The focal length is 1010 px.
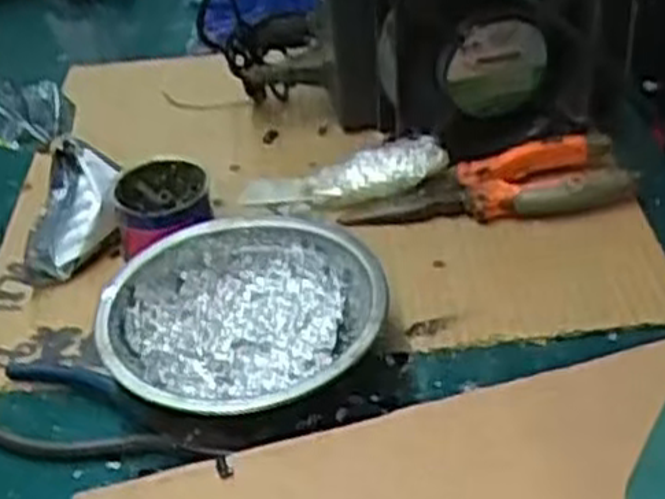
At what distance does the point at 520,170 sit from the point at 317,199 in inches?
4.58

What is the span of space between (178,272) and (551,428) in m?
0.19

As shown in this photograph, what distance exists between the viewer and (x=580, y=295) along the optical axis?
1.587 feet

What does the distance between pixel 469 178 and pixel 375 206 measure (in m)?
0.05

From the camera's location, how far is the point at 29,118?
1.742ft

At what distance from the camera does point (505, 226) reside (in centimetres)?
54.3

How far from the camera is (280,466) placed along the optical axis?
375 mm

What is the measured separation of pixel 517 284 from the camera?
0.50 meters

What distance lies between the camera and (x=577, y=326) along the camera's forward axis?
1.545ft

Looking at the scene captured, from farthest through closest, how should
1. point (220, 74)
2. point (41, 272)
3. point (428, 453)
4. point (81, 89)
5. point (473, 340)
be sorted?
point (81, 89) → point (220, 74) → point (41, 272) → point (473, 340) → point (428, 453)

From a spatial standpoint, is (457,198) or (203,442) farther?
(457,198)

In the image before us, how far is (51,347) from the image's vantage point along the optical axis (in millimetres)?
492

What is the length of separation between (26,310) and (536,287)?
0.26 meters

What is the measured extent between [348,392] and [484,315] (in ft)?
0.27

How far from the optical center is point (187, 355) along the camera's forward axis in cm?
46.2

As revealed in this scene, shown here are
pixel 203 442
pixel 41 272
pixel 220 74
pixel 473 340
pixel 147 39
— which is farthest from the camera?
pixel 147 39

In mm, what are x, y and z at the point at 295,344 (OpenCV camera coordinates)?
(-17, 44, 467)

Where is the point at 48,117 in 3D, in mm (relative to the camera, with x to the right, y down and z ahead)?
(-149, -70, 527)

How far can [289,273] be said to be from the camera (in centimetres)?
48.8

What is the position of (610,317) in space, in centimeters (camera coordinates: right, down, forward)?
(12.9, 3.2, 47.4)

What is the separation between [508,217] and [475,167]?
0.04 m

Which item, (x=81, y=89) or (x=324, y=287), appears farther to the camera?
(x=81, y=89)

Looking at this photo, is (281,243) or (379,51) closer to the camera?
(281,243)
